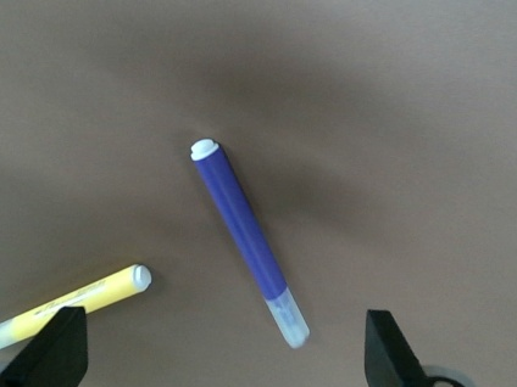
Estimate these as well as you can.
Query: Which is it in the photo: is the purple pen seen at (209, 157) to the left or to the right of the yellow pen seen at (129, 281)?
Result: right
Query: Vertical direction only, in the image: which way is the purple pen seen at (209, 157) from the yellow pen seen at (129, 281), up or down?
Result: up
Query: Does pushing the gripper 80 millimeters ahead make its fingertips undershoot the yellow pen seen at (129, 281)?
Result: yes
